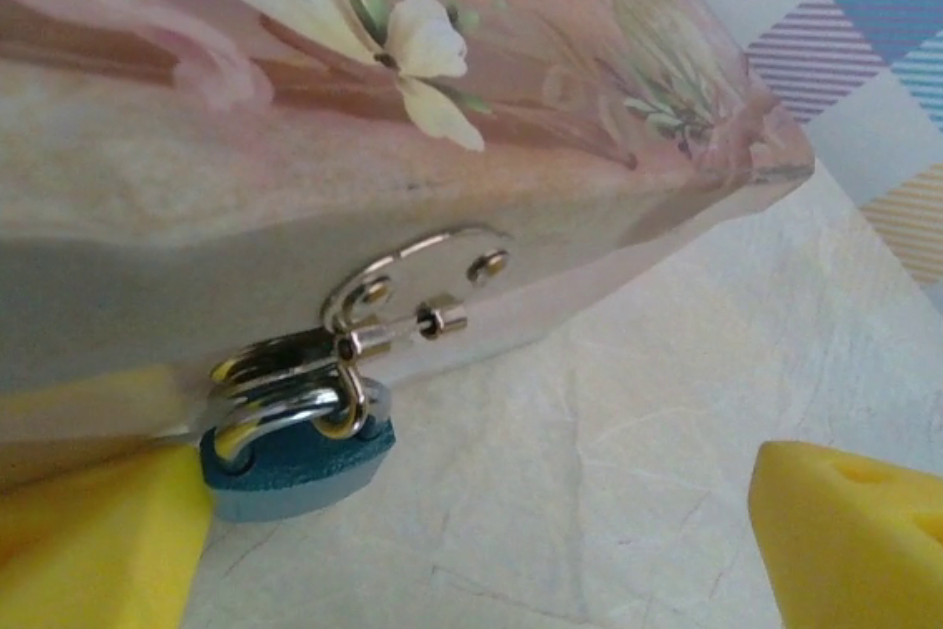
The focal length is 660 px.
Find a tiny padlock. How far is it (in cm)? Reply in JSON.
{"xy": [291, 471], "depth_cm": 8.9}
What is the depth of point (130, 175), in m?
0.049
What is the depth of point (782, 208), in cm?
39.9
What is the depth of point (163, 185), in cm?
5.0
